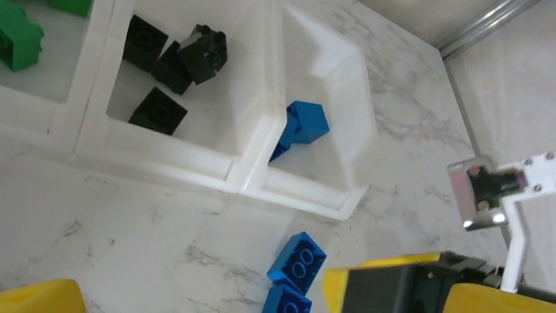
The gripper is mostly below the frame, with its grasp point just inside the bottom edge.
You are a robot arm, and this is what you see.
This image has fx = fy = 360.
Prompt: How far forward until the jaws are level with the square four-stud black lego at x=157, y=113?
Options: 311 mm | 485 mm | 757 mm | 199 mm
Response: 199 mm

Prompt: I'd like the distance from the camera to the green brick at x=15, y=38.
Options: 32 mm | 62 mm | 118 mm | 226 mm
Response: 226 mm

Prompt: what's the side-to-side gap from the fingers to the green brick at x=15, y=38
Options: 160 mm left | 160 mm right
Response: 160 mm left

